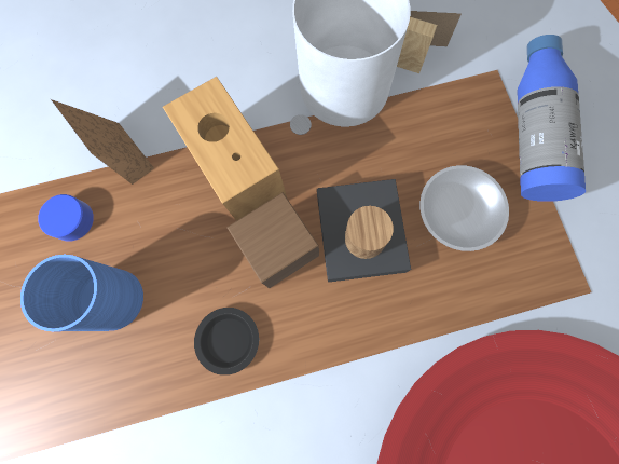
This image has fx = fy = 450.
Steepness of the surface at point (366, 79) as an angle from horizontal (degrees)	90 degrees
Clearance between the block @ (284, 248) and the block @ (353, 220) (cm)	0.4 cm
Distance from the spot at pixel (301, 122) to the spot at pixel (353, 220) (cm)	13.3 cm
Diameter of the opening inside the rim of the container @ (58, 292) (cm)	4.8 cm
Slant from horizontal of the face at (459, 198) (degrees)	0 degrees
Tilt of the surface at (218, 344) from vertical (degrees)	90 degrees
